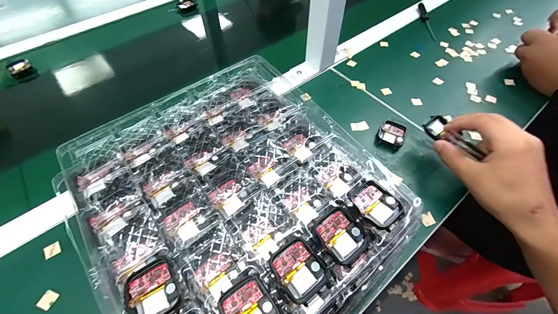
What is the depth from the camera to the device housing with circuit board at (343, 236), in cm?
22.5
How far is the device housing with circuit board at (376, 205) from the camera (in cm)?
24.9
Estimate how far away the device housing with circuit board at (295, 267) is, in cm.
20.6
